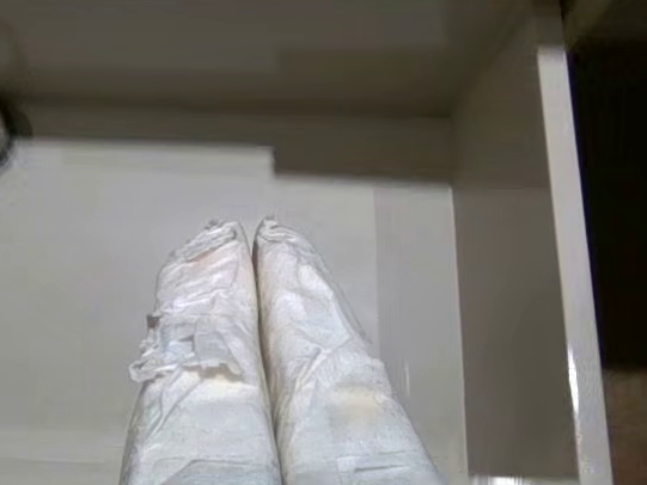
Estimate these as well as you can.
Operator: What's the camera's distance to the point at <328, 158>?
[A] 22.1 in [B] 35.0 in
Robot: [A]
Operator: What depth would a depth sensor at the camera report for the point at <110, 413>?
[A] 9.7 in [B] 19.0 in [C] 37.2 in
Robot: [B]
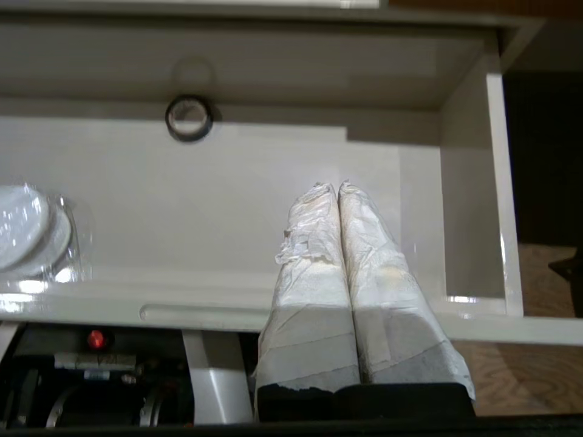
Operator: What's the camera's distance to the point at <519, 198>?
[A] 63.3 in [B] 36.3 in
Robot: [B]
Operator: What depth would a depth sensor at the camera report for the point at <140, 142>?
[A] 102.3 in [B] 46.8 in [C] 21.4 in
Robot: [C]
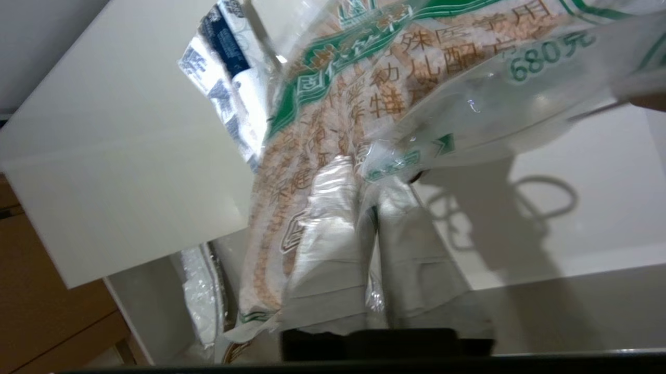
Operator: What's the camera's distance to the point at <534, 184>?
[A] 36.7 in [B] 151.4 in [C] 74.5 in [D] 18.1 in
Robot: [D]
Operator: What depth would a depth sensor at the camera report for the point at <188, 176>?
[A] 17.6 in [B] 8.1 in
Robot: [A]
